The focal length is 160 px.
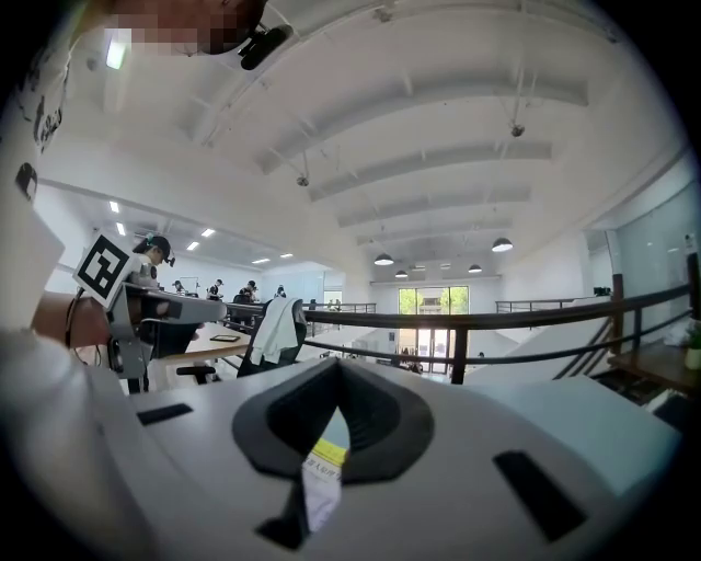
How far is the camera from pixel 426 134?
2.078 m

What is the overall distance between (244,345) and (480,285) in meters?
6.817

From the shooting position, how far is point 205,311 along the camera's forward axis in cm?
16.1

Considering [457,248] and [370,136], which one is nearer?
[370,136]

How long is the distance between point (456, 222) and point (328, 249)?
3919 mm

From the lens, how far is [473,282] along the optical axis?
16.633ft

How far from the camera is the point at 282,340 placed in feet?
2.725

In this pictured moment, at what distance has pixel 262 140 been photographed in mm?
2104

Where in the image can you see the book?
(323, 470)

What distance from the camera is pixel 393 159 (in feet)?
8.971

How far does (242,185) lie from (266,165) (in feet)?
1.991

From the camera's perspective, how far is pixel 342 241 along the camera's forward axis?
5.185 metres

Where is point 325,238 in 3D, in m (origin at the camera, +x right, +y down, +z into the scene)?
(-0.504, -1.132, 4.569)

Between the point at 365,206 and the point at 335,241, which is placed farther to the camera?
the point at 335,241

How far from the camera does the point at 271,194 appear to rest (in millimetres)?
3025

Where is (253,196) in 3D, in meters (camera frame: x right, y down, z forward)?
(-1.697, -1.543, 2.717)

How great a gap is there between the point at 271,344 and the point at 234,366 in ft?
4.651

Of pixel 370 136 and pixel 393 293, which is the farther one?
pixel 393 293
